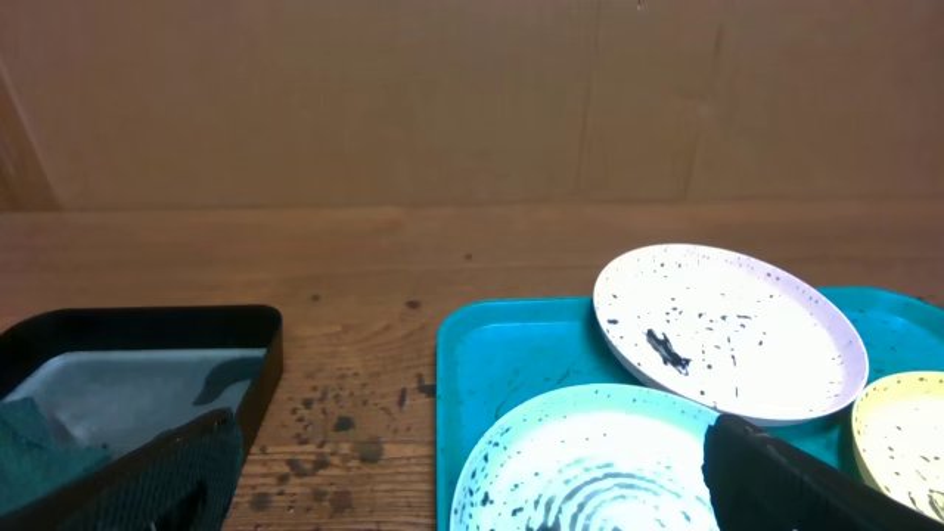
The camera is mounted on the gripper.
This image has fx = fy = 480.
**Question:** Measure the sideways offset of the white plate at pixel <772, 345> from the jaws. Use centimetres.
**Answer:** right: 22.2 cm

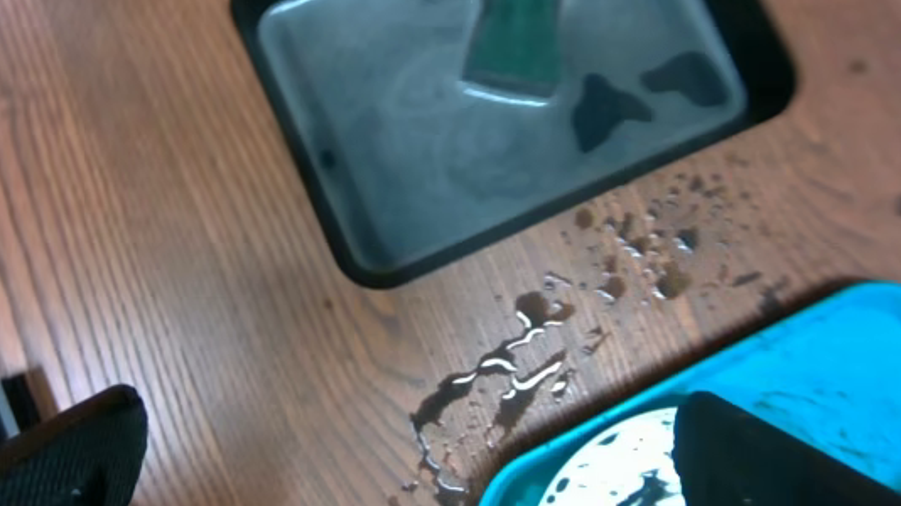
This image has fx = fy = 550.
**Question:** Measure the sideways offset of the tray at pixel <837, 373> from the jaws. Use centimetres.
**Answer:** right: 25.0 cm

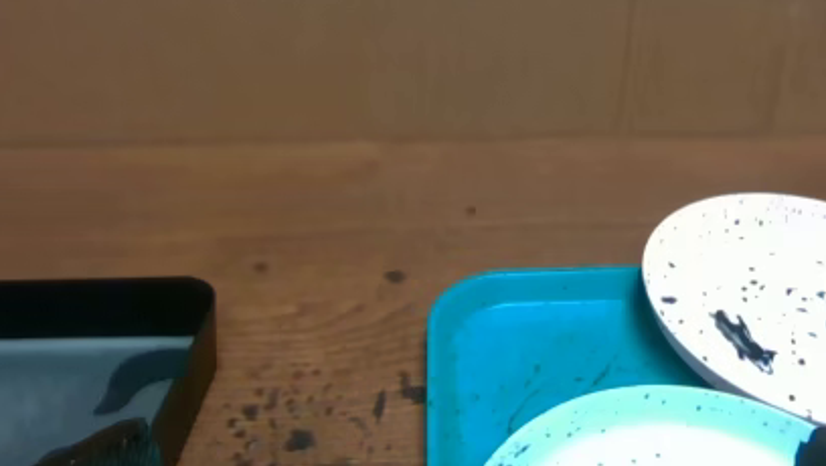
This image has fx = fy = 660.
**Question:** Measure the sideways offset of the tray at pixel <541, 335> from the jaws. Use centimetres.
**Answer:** right: 3.6 cm

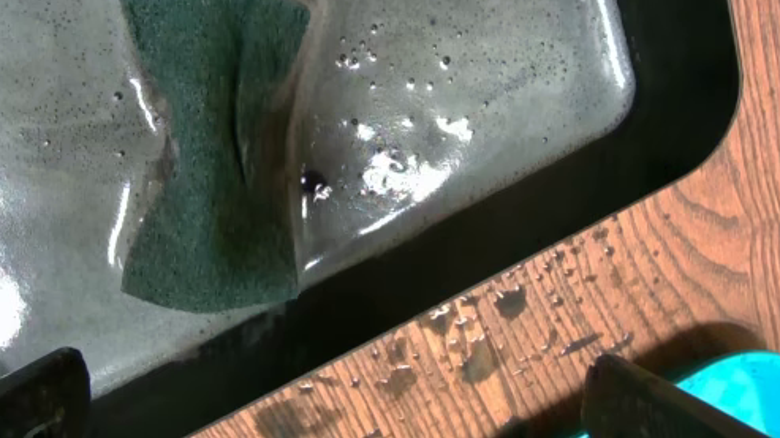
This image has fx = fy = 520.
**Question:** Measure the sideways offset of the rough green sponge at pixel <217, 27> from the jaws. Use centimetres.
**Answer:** left: 2.8 cm

